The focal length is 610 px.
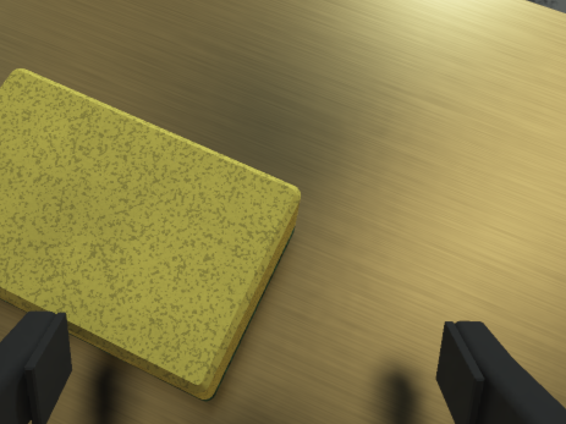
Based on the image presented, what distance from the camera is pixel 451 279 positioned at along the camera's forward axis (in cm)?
21.2

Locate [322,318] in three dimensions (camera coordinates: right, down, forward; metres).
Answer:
(0.013, 0.035, 0.205)

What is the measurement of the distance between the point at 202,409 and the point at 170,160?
3.11 inches

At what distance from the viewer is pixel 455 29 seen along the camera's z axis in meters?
0.249

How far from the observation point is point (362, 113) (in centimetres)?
23.4

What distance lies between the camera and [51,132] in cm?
18.8

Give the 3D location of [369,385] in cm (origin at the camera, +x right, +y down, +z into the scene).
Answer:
(2.8, 5.6, 19.7)

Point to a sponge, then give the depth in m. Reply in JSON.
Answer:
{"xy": [108, 229], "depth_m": 0.177}

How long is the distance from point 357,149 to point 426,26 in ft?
0.206

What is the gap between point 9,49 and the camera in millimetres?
237

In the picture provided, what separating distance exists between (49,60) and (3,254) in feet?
0.315

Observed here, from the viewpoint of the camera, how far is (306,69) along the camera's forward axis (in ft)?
0.786

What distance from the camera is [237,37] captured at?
9.59 inches

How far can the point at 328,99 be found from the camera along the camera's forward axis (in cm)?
23.5
